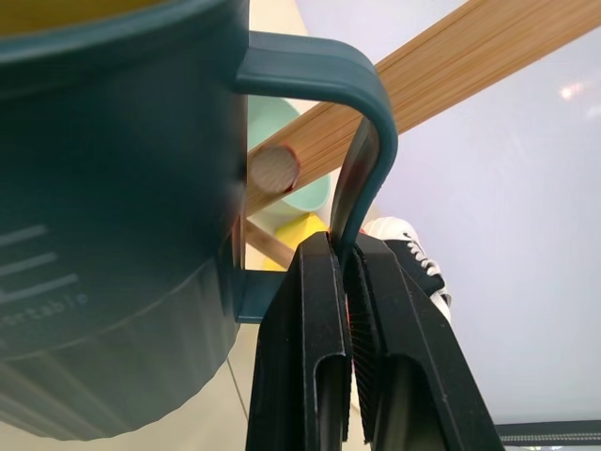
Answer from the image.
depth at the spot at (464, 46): 10.3 cm
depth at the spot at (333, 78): 6.1 cm
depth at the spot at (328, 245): 8.3 cm
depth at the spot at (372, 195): 7.2 cm
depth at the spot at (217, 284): 8.6 cm
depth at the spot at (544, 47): 9.9 cm
